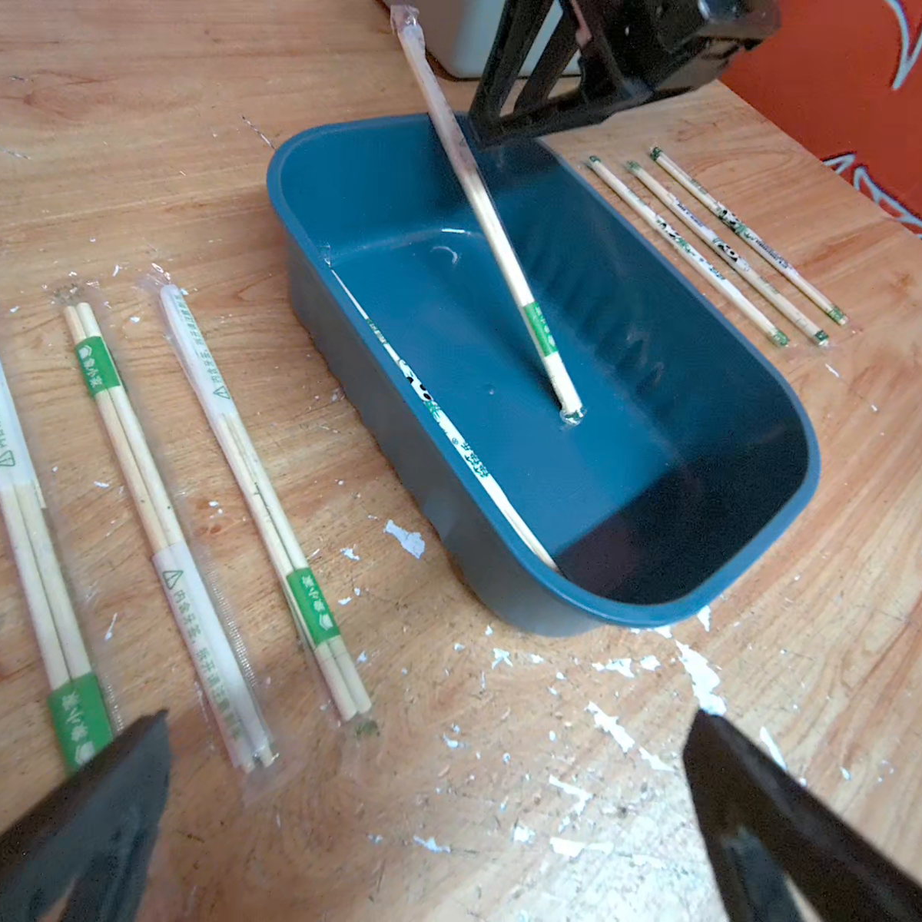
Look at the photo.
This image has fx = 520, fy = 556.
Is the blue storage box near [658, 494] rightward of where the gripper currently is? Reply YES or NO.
YES
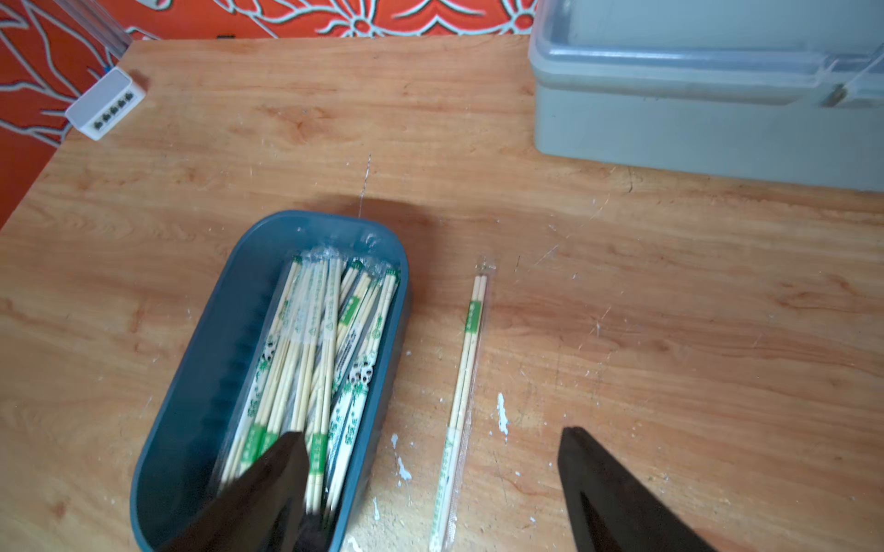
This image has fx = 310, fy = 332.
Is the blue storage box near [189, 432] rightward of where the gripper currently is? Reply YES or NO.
NO
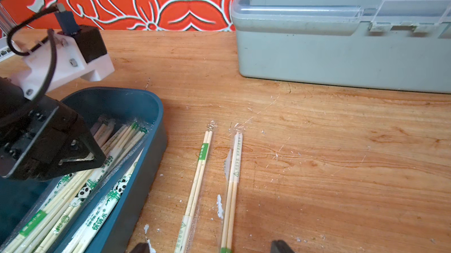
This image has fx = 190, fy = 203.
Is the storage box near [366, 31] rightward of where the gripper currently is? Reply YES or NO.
YES
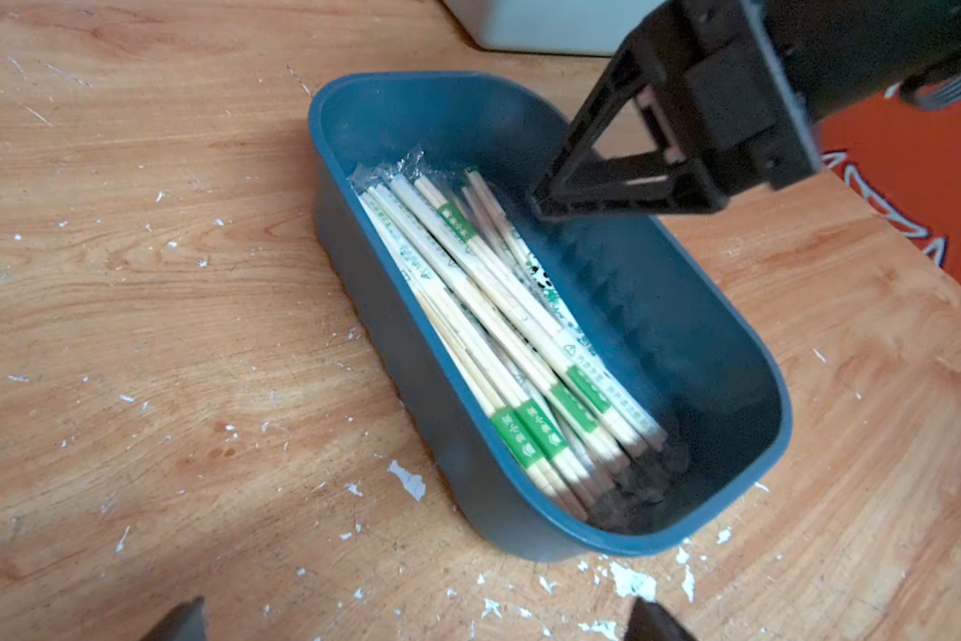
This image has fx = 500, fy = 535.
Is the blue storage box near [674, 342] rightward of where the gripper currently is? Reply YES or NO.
YES
